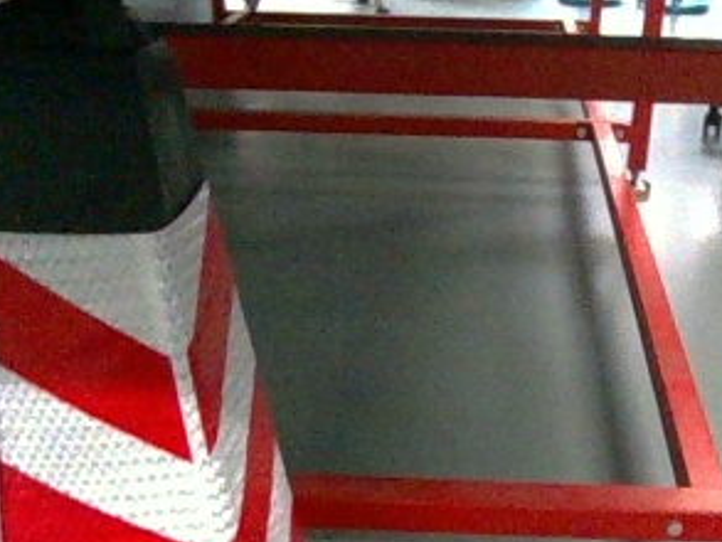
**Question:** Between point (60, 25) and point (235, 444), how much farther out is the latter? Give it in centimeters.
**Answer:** 9.0

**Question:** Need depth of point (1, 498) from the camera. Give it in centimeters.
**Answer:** 59.2

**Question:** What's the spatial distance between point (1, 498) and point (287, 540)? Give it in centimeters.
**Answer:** 20.8

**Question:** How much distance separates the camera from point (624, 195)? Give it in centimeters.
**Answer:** 164.0

